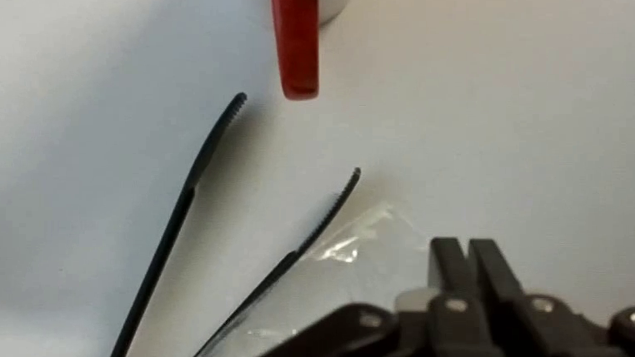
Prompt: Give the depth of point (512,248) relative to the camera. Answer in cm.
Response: approx. 32.4 cm

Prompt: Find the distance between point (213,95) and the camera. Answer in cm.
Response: approx. 31.9 cm

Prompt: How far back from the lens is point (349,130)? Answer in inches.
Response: approx. 12.7 in

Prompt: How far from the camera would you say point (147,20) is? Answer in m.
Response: approx. 0.319 m

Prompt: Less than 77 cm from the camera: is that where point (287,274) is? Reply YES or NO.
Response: YES

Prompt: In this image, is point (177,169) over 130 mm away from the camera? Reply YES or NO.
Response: YES

